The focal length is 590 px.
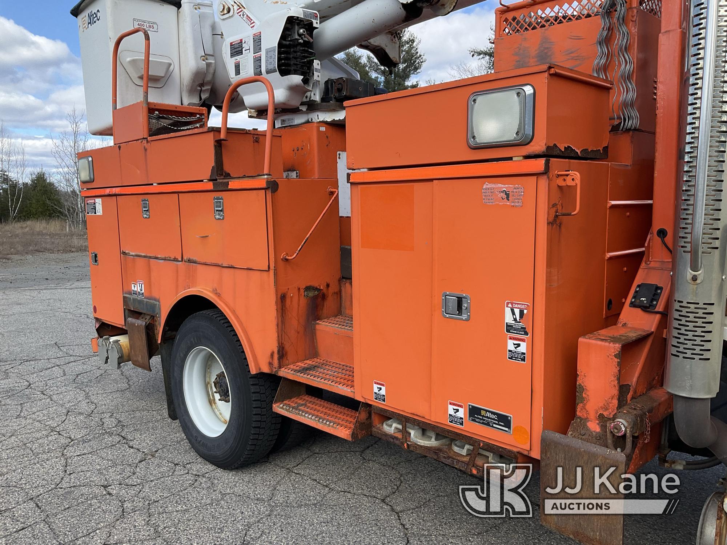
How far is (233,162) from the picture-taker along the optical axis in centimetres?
365

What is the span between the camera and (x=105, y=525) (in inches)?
123

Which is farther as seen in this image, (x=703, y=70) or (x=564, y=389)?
(x=564, y=389)

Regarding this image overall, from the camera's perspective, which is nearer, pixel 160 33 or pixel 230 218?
pixel 230 218

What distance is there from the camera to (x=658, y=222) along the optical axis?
2.40m

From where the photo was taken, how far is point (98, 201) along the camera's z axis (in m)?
4.82

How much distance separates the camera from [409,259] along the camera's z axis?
8.57 ft

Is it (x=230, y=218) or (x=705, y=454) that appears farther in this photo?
(x=230, y=218)

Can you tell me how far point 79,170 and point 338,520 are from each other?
357cm

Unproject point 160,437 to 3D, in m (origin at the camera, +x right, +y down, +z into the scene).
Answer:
(-1.48, 1.21, 4.29)

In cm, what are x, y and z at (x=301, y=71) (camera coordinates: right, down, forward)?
(-42, -138, 402)

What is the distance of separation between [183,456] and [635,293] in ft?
9.99

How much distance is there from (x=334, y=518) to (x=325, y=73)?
3192 millimetres

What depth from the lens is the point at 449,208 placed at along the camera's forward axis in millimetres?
2420

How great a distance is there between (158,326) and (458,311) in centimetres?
273

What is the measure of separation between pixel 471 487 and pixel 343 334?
1176 mm

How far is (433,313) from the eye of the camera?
2.54 metres

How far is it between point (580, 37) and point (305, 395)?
8.06 feet

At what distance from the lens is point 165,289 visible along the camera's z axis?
13.6ft

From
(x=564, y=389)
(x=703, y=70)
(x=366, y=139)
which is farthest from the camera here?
(x=366, y=139)

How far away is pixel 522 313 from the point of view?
221 cm

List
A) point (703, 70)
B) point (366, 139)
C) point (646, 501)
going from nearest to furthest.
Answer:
1. point (703, 70)
2. point (366, 139)
3. point (646, 501)

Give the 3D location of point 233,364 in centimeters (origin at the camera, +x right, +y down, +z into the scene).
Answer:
(-79, 56, 357)
